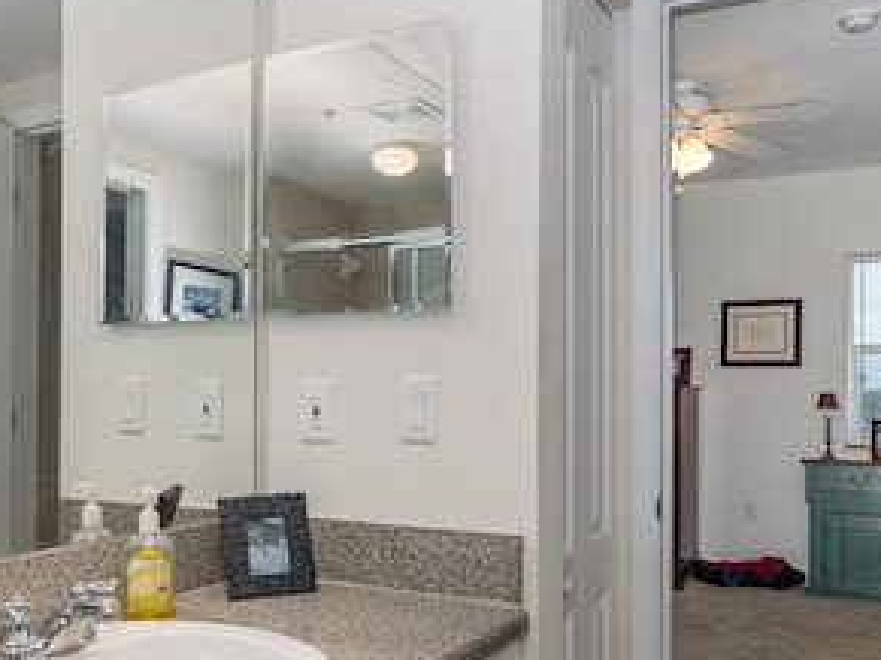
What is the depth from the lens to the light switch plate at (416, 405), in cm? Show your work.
Edge pixels: (419, 375), (419, 445)
Physical size across the view ≈ 12.8 cm
Apparent size = 445 − 375 = 70 px
Focal length ≈ 920 px
Distance from the camera = focal length × physical size ÷ apparent size = 920 × 12.8 ÷ 70 = 168.2 cm
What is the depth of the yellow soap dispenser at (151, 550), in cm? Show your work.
Edge pixels: (151, 495), (150, 620)
Physical size across the view ≈ 20.2 cm
Apparent size = √((151 − 150)² + (620 − 495)²) = 125 px
Distance from the camera = focal length × physical size ÷ apparent size = 920 × 20.2 ÷ 125 = 148.7 cm
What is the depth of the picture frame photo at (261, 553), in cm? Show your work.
Edge pixels: (267, 494), (267, 598)
Physical size across the view ≈ 19.0 cm
Apparent size = 598 − 494 = 104 px
Distance from the camera = focal length × physical size ÷ apparent size = 920 × 19.0 ÷ 104 = 168.1 cm
